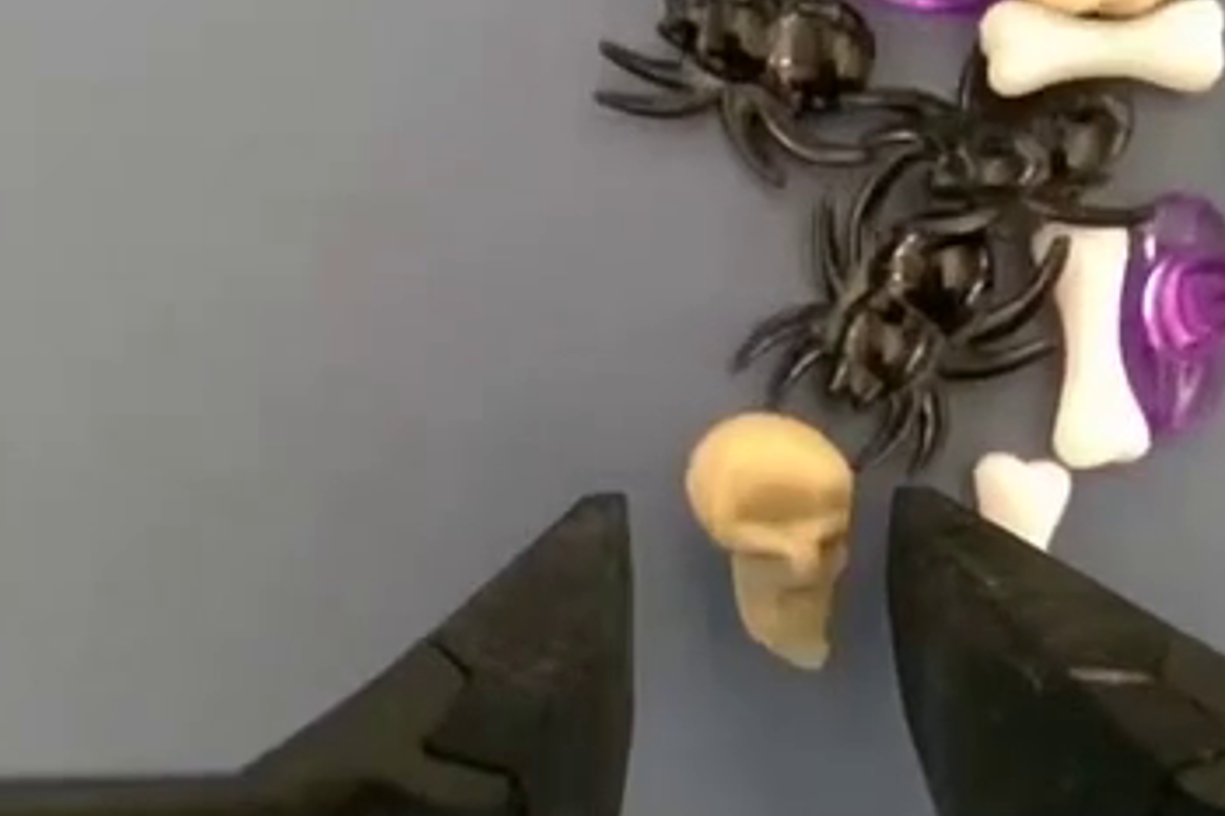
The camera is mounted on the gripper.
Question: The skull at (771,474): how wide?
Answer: 1.3 cm

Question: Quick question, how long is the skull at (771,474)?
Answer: 2.2 cm

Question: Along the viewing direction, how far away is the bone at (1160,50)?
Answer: 11.4 cm

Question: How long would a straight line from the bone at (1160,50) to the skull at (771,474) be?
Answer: 5.8 cm

